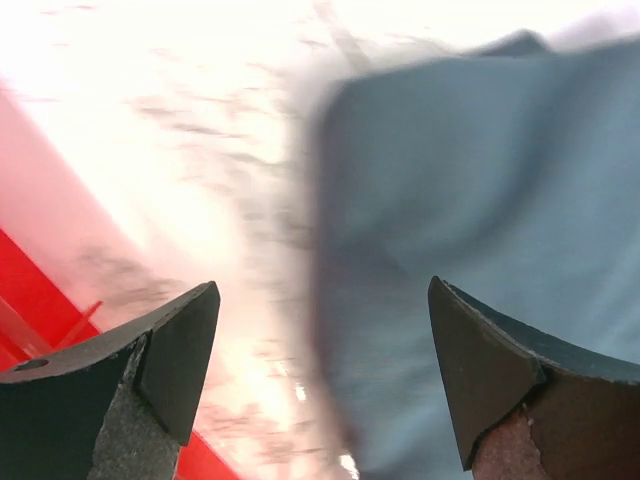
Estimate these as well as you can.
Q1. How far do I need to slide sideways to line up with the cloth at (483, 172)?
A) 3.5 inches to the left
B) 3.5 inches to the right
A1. B)

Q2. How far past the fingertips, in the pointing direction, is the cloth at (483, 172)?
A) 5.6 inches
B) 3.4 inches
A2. B)

